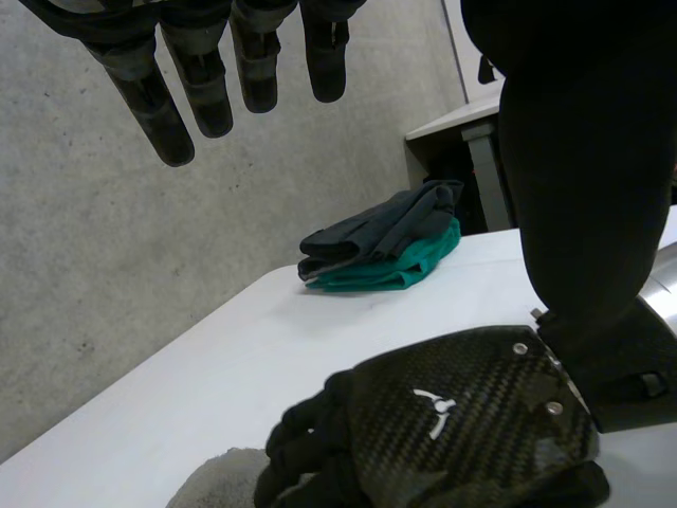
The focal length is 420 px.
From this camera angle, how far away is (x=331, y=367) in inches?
18.37

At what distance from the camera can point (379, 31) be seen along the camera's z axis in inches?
63.78

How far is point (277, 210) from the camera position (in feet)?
3.391

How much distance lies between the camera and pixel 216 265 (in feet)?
2.822

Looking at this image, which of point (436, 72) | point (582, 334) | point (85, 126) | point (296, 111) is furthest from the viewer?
point (436, 72)

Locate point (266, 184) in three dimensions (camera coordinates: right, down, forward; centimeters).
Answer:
(-17.8, -17.7, 100.8)

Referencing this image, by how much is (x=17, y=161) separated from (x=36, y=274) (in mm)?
164

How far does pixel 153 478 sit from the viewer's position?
1.275ft

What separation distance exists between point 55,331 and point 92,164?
271mm

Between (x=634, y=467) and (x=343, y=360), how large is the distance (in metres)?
0.281

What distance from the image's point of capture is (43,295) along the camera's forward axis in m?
0.596

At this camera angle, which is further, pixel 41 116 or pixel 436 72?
pixel 436 72

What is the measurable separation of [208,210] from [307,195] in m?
0.339

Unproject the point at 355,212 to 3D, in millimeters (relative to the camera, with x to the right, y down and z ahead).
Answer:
(53, -146, 1339)

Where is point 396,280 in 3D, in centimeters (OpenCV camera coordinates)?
(8.4, 3.5, 61.6)

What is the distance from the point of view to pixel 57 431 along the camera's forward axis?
0.566 metres

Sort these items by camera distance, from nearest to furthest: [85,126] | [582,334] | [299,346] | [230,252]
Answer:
[582,334]
[299,346]
[85,126]
[230,252]

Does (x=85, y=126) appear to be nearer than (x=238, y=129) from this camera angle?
Yes

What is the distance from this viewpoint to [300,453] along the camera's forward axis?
19.6 centimetres

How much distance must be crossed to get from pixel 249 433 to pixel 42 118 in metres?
0.570

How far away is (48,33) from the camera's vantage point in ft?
2.112

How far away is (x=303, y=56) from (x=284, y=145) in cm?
30.5

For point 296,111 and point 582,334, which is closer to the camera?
point 582,334
